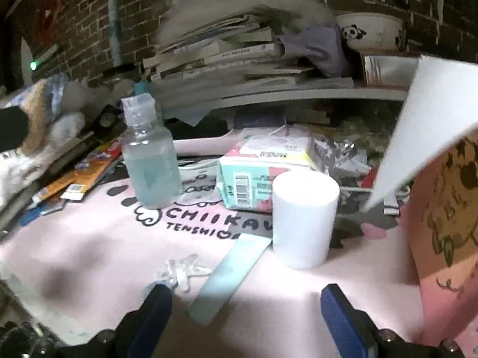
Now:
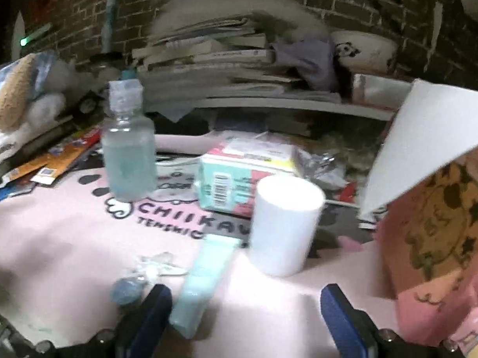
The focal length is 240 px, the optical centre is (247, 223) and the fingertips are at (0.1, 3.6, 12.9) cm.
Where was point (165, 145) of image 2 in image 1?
[188, 150]
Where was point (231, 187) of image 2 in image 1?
[252, 185]
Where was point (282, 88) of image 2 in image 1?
[294, 80]
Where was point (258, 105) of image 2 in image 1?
[273, 100]
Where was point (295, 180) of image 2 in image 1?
[310, 174]
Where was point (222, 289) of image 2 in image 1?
[246, 286]
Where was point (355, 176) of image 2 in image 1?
[378, 160]
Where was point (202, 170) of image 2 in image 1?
[222, 172]
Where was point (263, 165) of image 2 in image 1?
[279, 161]
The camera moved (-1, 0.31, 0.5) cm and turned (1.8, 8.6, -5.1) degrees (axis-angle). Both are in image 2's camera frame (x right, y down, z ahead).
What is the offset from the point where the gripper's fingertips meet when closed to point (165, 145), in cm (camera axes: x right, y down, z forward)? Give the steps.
Match in image 1: (188, 150)
Lens distortion: too large to triangulate
Depth ≈ 27.9 cm
Right of the camera ≈ -10.3 cm
Down from the camera ≈ -9.7 cm
Offset = (right, down, depth) - fingertips = (-10.3, -9.7, 27.9) - (0.1, 3.6, 12.9) = (-10.4, -13.3, 15.0) cm
Between the fingers? no
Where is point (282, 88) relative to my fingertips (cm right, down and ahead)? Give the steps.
Match in image 1: (294, 80)
Lens distortion: too large to triangulate
Depth ≈ 26.9 cm
Right of the camera ≈ 4.4 cm
Down from the camera ≈ -17.1 cm
Offset = (right, down, depth) - fingertips = (4.4, -17.1, 26.9) - (0.1, 3.6, 12.9) = (4.3, -20.7, 14.0) cm
Between the fingers? no
